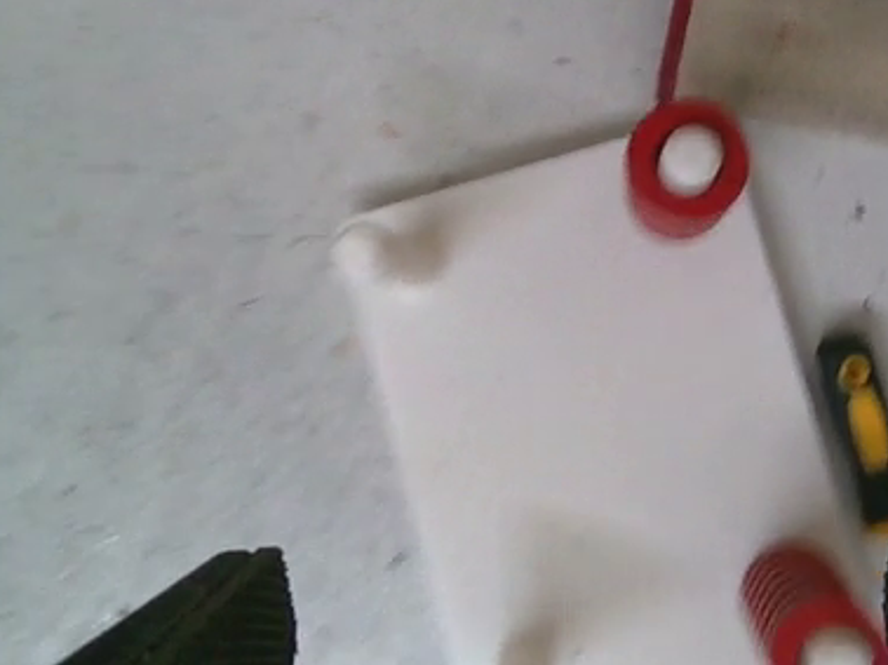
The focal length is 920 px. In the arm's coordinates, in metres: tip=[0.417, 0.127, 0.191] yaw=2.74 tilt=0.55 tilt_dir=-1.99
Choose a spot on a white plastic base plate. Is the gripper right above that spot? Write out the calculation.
White plastic base plate: pixel (595, 388)
Where the gripper would land: (577, 424)
Offset right in the image ~ 0.005 m
Offset up in the image ~ 0.011 m
Image right, in the arm's axes = (cos(yaw), sin(yaw)) = (cos(2.74), sin(2.74)) = (-0.920, 0.391)
Image up, in the arm's axes = (-sin(yaw), cos(yaw)) = (-0.391, -0.920)
Move = offset right * image right + offset up * image up = 0.005 * (-0.920, 0.391) + 0.011 * (-0.391, -0.920) = (-0.009, -0.008) m
Goal = tip + move = (0.417, 0.127) + (-0.009, -0.008) = (0.408, 0.119) m
Length of the move = sqrt((-0.009)**2 + (-0.008)**2) = 0.012 m
Lined up (within 0.02 m)? 0.012 < 0.02, so yes
